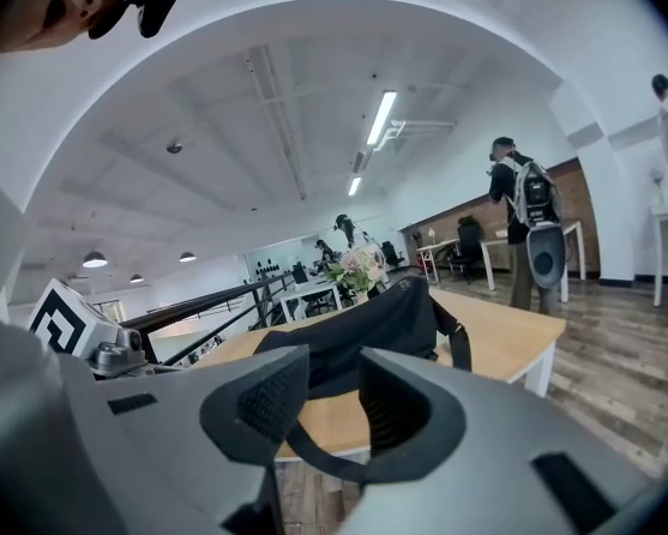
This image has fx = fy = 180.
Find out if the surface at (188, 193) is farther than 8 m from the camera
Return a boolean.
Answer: False
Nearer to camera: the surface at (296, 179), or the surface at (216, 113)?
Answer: The surface at (216, 113).
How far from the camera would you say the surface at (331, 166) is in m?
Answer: 4.30 m.
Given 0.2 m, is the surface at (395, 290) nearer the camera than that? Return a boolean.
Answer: False
